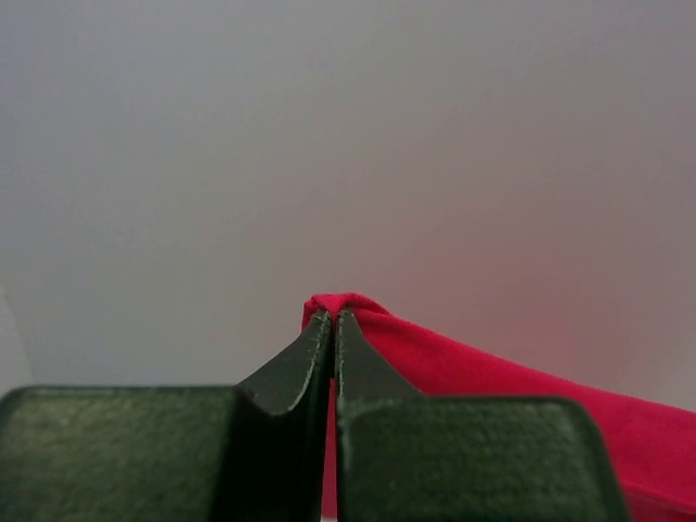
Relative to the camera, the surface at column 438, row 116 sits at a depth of 371 millimeters.
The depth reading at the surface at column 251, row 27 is 330 millimeters.
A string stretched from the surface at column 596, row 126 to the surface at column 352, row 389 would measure 407 millimeters.
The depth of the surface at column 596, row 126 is 386 millimeters.
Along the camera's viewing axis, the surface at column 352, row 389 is 79 millimeters out.
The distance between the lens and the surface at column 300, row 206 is 399 millimeters.
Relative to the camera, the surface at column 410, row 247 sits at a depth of 427 millimeters.
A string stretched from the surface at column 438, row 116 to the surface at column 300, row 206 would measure 148 millimeters.
